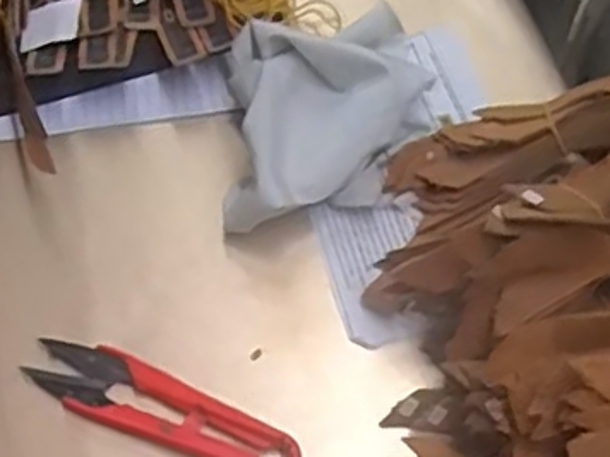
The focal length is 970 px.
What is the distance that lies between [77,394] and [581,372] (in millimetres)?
201

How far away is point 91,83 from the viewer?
18.31 inches

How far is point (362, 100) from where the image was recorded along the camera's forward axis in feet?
1.41

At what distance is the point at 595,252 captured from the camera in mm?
364

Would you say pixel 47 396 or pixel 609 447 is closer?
pixel 609 447

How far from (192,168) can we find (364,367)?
12.4 centimetres

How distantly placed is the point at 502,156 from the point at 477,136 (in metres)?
0.01

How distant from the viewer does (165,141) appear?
1.514 feet

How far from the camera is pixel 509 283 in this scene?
365 millimetres

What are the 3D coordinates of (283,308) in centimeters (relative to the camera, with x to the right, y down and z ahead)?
(-0.9, 3.4, 41.7)

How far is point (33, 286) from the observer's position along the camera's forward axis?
415 mm

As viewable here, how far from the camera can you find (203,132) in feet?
1.51

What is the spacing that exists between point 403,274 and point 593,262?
0.07 metres

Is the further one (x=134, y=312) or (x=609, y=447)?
(x=134, y=312)

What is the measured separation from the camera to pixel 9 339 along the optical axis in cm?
40.7

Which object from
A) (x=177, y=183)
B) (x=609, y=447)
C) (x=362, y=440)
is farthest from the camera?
(x=177, y=183)

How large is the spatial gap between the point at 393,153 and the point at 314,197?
4.5 cm

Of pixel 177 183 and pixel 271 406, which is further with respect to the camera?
pixel 177 183

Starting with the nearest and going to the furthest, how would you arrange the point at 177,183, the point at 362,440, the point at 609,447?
the point at 609,447 < the point at 362,440 < the point at 177,183

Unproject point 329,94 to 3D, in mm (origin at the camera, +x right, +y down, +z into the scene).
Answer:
(11, -61, 442)

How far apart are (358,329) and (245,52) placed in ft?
0.45

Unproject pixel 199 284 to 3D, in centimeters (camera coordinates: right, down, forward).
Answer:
(-4.6, 2.5, 42.3)

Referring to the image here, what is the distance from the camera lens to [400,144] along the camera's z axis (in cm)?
44.1
